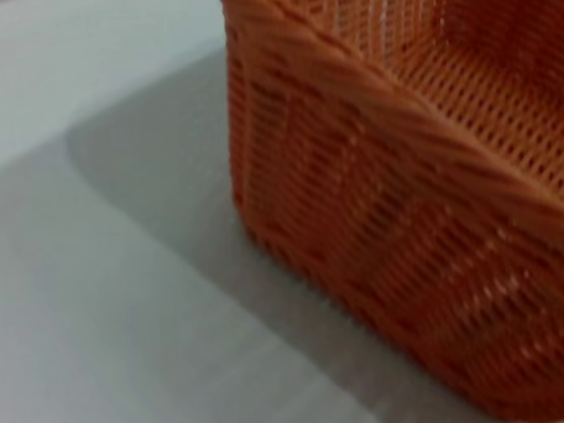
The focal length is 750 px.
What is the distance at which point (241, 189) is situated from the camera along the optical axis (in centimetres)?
26.4

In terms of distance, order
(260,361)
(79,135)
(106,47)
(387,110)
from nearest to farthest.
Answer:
(387,110) < (260,361) < (79,135) < (106,47)

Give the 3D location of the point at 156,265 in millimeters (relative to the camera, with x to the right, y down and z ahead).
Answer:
(-42, 18, 254)

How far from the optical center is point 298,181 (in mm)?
232

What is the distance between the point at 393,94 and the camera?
0.622 feet

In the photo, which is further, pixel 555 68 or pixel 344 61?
pixel 555 68

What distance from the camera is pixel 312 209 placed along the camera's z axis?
23.6 cm

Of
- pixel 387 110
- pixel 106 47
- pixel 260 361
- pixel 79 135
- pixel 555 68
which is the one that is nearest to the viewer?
pixel 387 110

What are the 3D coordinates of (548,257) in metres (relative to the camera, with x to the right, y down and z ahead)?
(0.065, 0.011, 0.187)

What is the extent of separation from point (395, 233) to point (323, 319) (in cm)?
5.7

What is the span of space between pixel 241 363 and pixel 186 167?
0.088 metres

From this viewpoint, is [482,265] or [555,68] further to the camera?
[555,68]

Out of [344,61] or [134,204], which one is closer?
[344,61]

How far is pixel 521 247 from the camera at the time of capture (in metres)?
0.192

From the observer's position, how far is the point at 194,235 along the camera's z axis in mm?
269

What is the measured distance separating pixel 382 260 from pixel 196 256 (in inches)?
2.70

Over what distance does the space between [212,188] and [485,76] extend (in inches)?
7.55

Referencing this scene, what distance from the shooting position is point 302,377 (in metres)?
0.242

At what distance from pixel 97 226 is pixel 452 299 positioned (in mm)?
120

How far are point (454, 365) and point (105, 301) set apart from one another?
11.2 cm

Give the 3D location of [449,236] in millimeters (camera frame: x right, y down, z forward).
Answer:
(45, 7, 206)

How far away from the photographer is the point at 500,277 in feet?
0.665

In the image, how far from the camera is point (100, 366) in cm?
22.0
